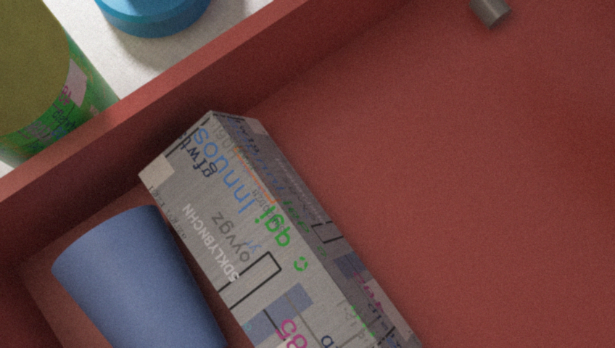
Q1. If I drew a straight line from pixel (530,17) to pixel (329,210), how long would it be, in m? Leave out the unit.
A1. 0.226

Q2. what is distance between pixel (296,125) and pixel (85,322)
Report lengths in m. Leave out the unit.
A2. 0.213

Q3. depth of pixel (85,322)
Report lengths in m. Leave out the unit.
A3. 0.510

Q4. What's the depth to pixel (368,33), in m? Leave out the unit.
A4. 0.561

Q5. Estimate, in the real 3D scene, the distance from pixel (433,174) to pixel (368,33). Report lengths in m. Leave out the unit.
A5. 0.125

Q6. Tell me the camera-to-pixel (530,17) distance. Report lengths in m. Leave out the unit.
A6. 0.564

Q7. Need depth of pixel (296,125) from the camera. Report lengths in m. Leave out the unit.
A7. 0.543

